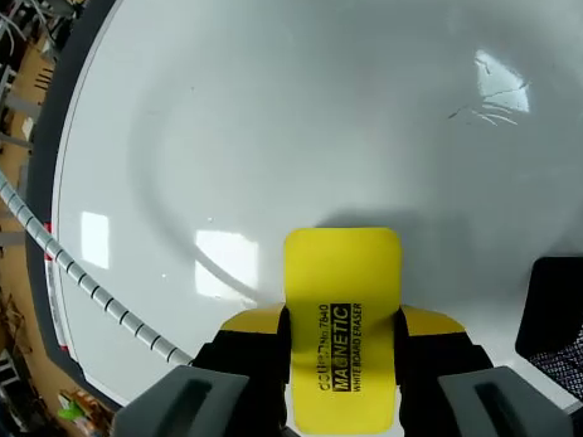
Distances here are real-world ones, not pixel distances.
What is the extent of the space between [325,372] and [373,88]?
14.8 centimetres

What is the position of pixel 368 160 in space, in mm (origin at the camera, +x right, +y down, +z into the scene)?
(41, -31, 136)

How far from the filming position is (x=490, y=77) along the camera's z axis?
119 mm

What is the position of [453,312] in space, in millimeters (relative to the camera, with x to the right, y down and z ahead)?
(91, 58, 126)

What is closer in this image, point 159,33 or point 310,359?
point 310,359

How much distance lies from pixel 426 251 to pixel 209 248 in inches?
4.85

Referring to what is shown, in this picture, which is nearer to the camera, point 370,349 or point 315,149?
point 370,349

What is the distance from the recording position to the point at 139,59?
16.9 cm

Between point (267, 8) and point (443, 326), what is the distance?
215 millimetres

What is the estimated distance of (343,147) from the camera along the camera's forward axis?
0.14 m

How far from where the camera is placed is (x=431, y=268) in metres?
0.13

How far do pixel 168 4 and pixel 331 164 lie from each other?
221 mm

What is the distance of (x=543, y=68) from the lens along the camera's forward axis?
10.8 cm

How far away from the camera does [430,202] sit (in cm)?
12.9

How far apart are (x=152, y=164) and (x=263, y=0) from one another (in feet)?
0.47

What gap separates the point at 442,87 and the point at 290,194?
11.3cm

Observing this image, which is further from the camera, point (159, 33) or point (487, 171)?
point (159, 33)

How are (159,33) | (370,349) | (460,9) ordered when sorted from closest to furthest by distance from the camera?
(370,349)
(460,9)
(159,33)

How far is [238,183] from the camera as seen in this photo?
0.15 m

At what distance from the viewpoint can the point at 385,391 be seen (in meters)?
0.09

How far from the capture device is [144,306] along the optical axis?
16.5 centimetres

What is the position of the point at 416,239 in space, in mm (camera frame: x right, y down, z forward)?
(66, 13, 131)

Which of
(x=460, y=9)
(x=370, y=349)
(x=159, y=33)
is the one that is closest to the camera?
(x=370, y=349)
